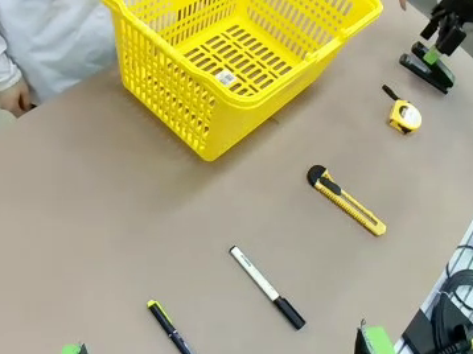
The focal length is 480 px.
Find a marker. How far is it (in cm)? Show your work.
Position in the image: (275, 297)
Edge pixels: (231, 247), (301, 326)
Size in pixels = sqrt((301 - 231)**2 + (326 - 247)**2) = 106 px
Actual size ~ 13.7 cm
Distance from the camera = focal length * actual size / size in pixels = 480 * 13.7 / 106 = 62.0 cm
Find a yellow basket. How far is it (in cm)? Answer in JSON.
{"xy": [234, 20], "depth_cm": 81.2}
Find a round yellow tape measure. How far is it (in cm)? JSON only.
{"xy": [404, 116], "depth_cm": 76.7}
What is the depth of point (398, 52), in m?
0.89
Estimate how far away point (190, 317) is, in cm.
57.1
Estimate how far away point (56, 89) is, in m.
0.86
